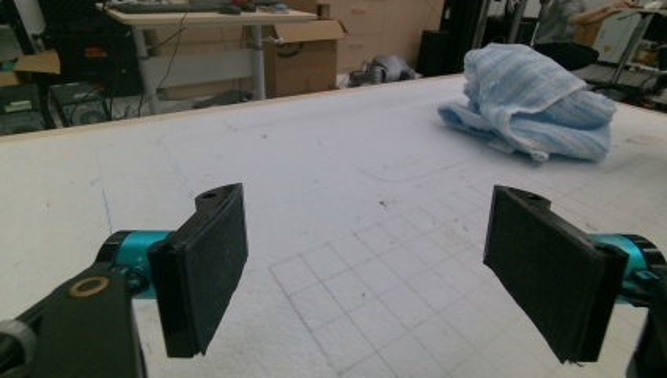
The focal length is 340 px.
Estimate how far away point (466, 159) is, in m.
0.323
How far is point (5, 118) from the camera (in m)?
1.142
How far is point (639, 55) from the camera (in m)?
3.054
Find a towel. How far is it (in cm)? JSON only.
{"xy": [534, 101], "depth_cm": 32.6}
